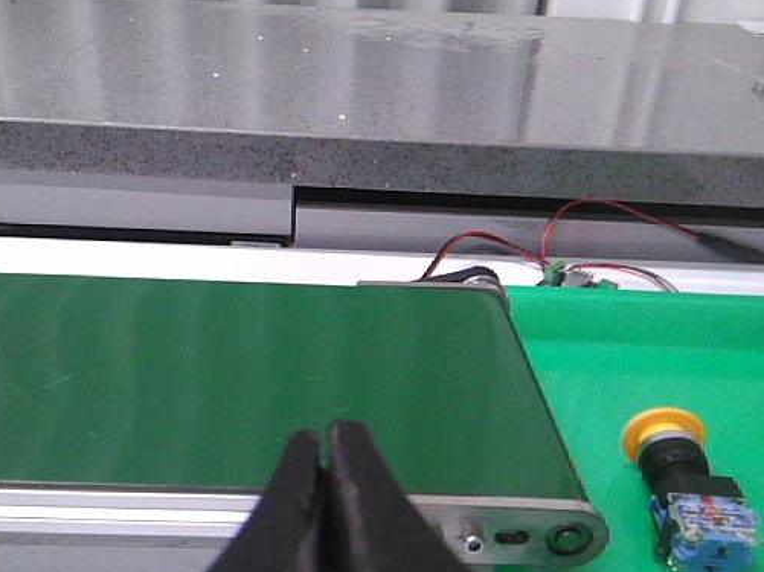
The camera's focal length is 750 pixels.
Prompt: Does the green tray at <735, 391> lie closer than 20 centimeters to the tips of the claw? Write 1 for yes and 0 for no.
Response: 0

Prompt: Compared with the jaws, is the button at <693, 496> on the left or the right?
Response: Right.

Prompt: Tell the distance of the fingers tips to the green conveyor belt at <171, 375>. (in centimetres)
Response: 20.7 centimeters.

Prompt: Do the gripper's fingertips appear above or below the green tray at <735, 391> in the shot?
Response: Below.

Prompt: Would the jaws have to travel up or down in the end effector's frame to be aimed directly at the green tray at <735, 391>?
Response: Down.

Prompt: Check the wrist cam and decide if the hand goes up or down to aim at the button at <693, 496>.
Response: Down.

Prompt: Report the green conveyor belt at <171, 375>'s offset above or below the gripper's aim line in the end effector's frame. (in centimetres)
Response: Down: 7.7 centimeters.

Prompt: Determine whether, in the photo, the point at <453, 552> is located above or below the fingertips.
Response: Below.

